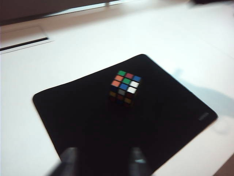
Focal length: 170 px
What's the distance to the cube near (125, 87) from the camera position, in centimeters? It's roughly 36.7 centimeters from the lens.
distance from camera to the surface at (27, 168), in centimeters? About 29.6 centimeters from the camera.
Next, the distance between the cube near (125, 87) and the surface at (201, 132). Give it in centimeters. Looks like 20.4 centimeters.
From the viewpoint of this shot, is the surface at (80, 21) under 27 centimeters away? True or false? False.
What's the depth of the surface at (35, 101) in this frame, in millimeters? Roughly 384 millimeters from the viewpoint.
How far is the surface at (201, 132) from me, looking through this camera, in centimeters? Depth: 38.3 centimeters.
